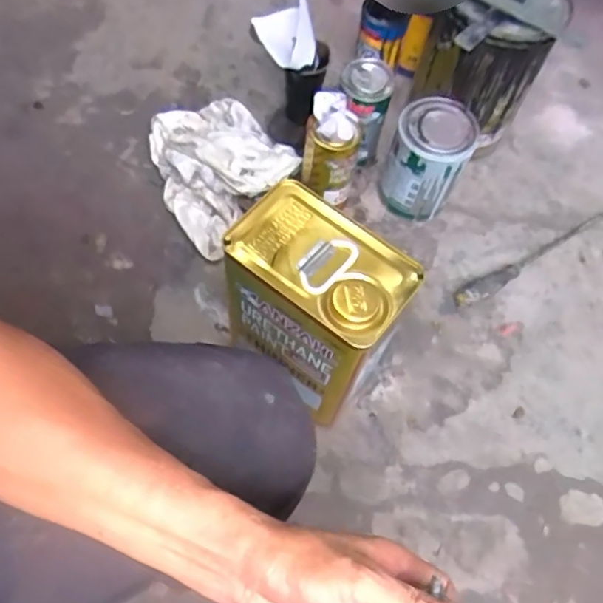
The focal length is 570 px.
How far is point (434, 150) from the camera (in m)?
0.752
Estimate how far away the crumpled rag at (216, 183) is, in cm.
83.8
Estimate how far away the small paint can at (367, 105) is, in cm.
82.3
